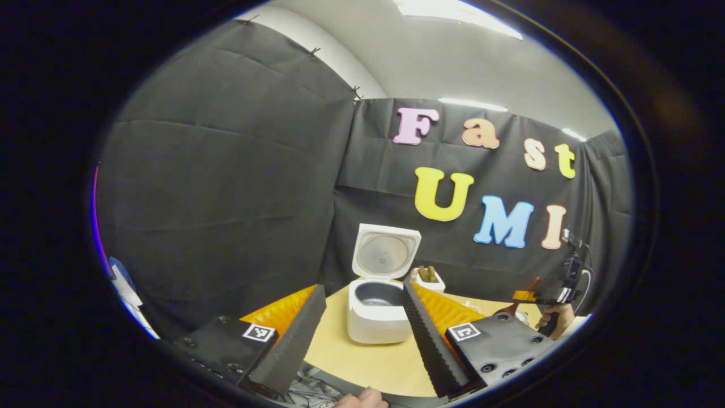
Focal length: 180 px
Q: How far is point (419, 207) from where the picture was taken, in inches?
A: Approximately 43.2 inches.
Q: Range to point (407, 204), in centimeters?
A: Approximately 113.8 centimeters.
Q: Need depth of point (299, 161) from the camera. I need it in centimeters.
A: Approximately 96.1 centimeters.
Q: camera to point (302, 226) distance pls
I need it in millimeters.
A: Approximately 1080 millimeters.
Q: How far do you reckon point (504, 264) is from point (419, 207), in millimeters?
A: Approximately 734 millimeters.
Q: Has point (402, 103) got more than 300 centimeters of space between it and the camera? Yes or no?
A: No.
